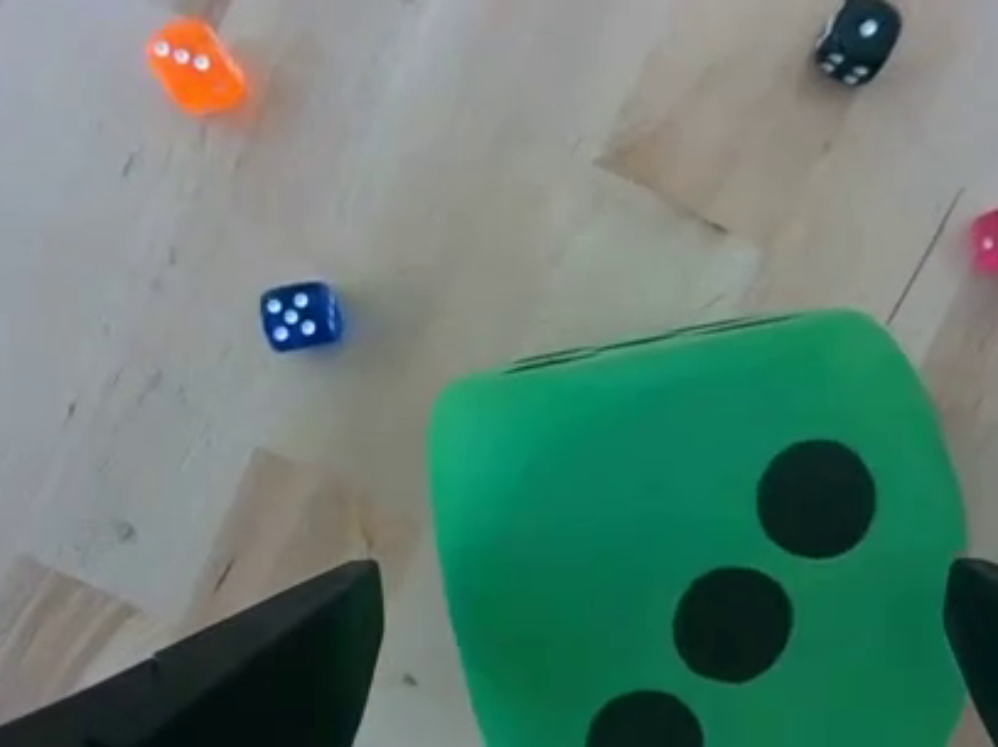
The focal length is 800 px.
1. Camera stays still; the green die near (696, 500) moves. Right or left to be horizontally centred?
Left
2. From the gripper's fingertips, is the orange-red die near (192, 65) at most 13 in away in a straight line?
Yes
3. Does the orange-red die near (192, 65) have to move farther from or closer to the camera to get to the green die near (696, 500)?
Closer
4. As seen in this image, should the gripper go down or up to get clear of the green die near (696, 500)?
Down
